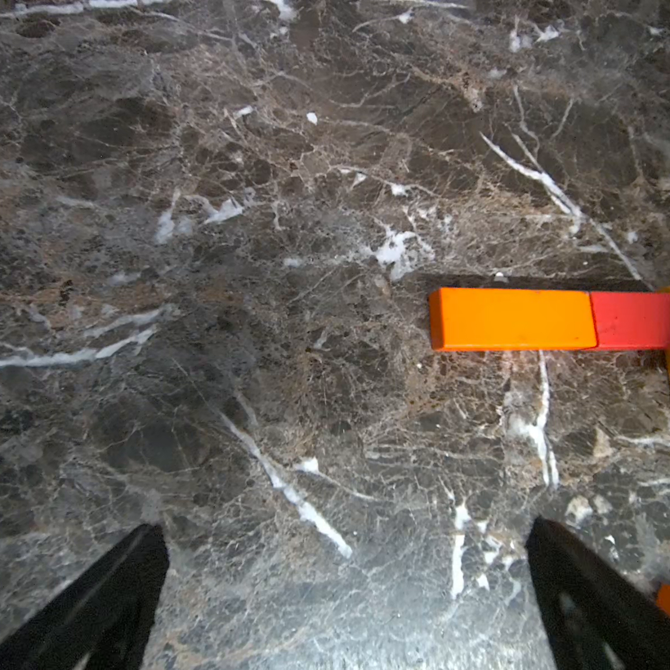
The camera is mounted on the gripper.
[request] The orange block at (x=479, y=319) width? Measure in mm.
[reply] About 30 millimeters
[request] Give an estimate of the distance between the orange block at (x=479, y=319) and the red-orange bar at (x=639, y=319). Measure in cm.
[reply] About 9.8 centimeters
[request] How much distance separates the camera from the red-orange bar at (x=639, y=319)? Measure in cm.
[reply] About 21.0 centimeters
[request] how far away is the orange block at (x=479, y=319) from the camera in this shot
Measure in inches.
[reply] About 7.5 inches
